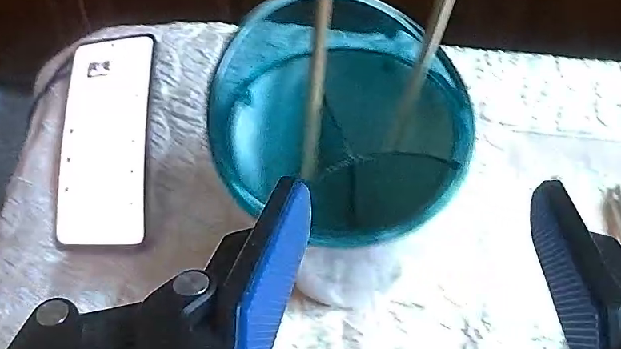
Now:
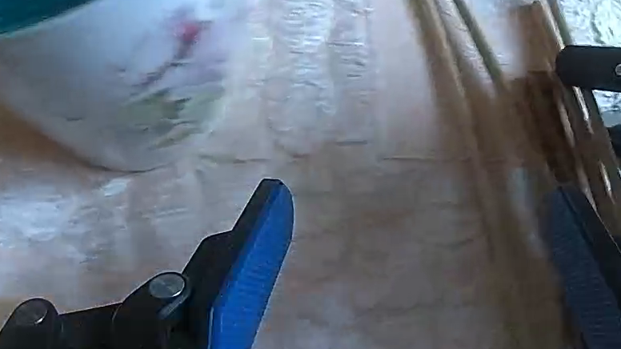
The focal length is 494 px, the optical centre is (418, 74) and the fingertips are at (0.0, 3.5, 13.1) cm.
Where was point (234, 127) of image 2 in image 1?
[415, 284]
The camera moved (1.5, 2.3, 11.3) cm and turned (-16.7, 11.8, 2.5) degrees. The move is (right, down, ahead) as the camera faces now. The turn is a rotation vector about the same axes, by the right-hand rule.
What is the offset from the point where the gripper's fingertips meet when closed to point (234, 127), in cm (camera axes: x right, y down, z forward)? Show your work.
Same point in image 1: (415, 284)
Lens distortion: too large to triangulate
Depth ≈ 18.2 cm
Right of the camera ≈ -7.1 cm
Down from the camera ≈ 2.0 cm
From the fingertips = (right, down, depth) - fingertips = (-7.1, 2.0, 18.2) - (0.0, 3.5, 13.1) = (-7.1, -1.5, 5.1) cm
Between the fingers? no
